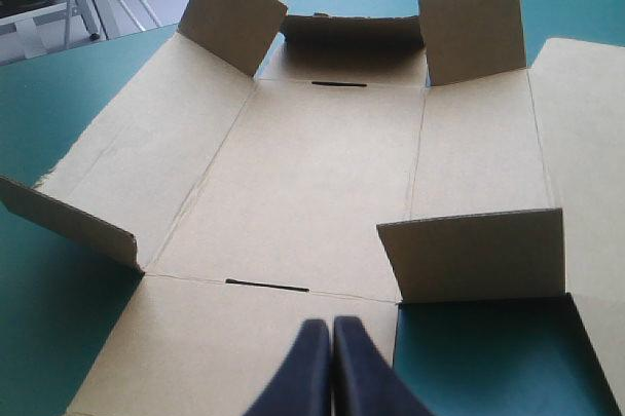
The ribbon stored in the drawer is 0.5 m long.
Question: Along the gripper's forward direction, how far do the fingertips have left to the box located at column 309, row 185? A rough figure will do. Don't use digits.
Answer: Three hundred one millimetres

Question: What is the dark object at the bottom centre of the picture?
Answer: Your gripper's fingers

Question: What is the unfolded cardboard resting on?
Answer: The unfolded cardboard is lying on a dark green surface.

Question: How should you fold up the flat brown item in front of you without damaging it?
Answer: Fold each panel gently along its existing creases, without crushing or tearing the thin cardboard.

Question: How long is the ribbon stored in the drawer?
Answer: 0.5 m

